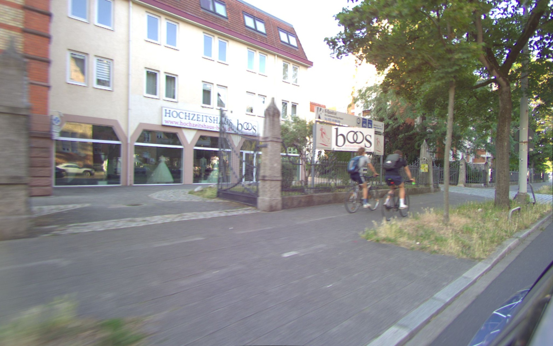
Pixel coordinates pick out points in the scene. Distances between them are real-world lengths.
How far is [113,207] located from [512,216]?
10.7 meters

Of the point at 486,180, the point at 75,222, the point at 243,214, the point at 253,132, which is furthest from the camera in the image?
the point at 486,180

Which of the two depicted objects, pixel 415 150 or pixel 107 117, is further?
pixel 415 150

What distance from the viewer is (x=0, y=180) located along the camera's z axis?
437cm

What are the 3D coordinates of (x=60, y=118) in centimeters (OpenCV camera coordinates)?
(-1003, -232, 1348)

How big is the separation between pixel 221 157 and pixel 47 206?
5.11 meters

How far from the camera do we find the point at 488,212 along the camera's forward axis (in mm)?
8097

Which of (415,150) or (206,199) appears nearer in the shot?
(206,199)

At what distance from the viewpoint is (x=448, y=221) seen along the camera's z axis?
21.3 feet

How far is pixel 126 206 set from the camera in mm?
7890

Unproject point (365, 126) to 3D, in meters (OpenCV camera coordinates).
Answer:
(4.50, -2.04, 13.87)

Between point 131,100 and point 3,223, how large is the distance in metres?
12.7

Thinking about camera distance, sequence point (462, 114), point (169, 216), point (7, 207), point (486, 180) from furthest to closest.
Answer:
1. point (486, 180)
2. point (462, 114)
3. point (169, 216)
4. point (7, 207)

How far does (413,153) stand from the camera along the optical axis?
86.3 ft

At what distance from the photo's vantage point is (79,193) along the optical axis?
10.4 metres

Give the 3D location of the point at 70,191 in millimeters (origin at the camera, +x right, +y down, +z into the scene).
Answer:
(-7976, 816, 11296)

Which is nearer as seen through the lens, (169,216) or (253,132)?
(169,216)

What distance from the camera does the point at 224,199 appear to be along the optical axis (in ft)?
31.7

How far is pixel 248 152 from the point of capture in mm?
8759

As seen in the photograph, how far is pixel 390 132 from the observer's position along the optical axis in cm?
2731

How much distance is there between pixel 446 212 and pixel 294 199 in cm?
402

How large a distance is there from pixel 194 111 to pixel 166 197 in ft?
29.9

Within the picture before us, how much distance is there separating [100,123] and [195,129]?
17.2 ft
